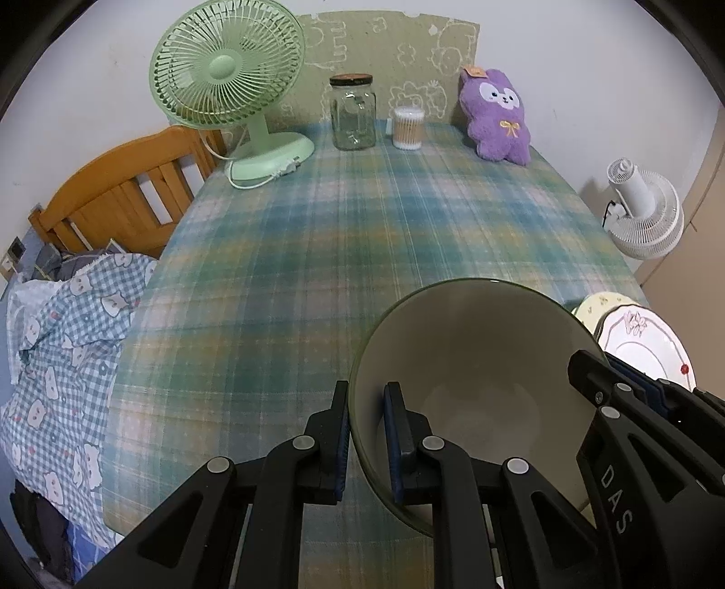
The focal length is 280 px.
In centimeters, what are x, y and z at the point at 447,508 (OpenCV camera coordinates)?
(1.8, 4.2, 4.8)

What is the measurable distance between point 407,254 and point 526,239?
16.5cm

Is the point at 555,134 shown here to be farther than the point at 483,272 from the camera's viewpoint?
Yes

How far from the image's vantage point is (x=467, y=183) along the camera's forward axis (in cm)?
37.0

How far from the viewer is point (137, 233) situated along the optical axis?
621 millimetres

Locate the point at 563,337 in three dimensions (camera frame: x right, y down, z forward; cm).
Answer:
(10.2, 1.1, 11.7)

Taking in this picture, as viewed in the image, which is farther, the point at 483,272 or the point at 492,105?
the point at 492,105

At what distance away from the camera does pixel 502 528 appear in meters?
0.048

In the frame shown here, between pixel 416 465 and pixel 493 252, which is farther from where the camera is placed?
pixel 493 252

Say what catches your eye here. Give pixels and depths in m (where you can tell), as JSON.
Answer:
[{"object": "wooden chair", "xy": [118, 195]}, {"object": "large bowl", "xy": [476, 363], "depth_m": 0.145}]

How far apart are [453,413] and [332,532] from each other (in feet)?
0.407

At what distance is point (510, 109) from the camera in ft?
1.167

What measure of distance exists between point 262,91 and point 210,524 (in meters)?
0.415

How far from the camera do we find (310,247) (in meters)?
0.297

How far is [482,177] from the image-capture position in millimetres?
382

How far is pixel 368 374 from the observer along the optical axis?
11.3 centimetres

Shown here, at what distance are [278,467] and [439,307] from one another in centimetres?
10.7

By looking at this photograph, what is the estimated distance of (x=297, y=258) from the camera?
0.289 m
